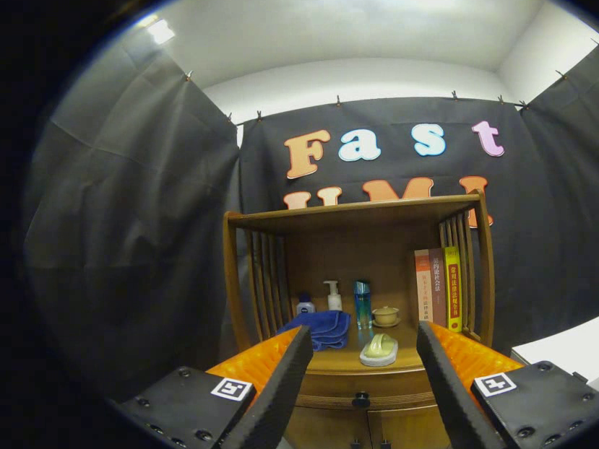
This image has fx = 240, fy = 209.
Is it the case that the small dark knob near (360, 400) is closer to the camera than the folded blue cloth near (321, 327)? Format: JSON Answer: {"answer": true}
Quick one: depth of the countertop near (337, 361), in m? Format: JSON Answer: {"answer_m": 0.489}
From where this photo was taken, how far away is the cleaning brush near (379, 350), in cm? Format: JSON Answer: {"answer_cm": 44.9}
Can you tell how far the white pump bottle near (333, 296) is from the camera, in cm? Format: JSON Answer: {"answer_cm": 79.4}
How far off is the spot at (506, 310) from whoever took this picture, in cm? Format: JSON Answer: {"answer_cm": 82.9}
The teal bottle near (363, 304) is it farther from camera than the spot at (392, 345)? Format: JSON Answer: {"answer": true}
